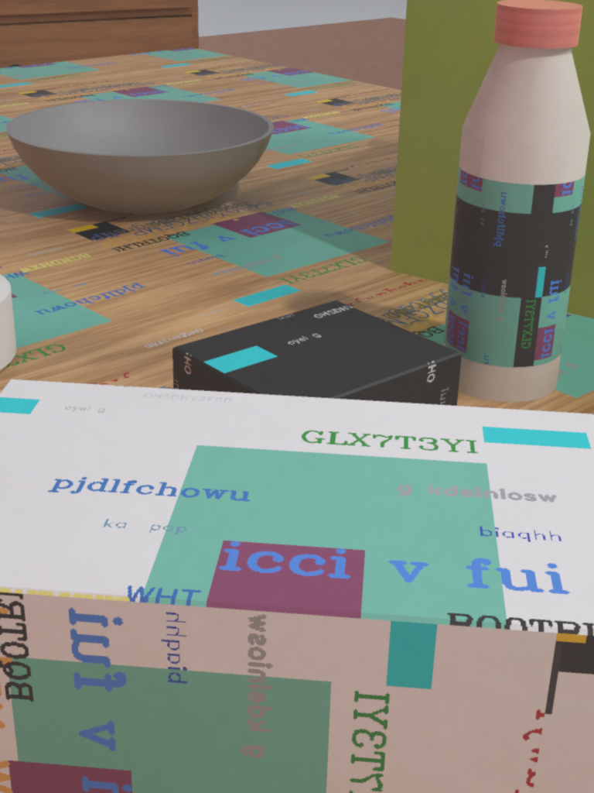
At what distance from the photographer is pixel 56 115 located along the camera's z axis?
2.342 feet

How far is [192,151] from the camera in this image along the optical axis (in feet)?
2.404

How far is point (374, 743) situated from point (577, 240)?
0.344 m

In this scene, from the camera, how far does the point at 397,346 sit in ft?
1.361

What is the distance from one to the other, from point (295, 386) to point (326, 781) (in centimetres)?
17.6

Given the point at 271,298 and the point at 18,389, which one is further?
the point at 271,298

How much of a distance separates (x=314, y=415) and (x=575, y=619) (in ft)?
0.313

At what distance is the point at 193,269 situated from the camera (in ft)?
1.882

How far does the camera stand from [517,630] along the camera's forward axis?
0.677ft

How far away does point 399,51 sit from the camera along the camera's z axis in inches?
208.54

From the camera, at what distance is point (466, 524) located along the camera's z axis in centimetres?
23.7

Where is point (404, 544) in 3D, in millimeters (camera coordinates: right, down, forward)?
(22, 30, 230)

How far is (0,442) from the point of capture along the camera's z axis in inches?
10.46

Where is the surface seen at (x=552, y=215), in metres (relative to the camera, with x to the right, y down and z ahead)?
(0.093, -0.066, 0.409)

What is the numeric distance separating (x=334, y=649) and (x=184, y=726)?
0.119 feet

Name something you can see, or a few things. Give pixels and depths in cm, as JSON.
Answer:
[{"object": "bowl", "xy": [141, 136], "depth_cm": 74.0}]

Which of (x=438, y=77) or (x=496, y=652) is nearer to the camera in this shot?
(x=496, y=652)

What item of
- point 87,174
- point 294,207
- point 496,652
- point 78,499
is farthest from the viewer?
point 294,207
